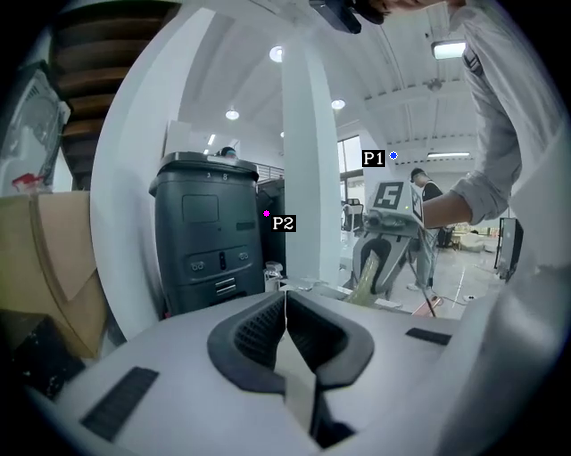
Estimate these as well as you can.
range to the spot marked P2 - 1.112 m
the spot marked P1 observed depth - 3.284 m
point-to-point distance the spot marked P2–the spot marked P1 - 4.643 m
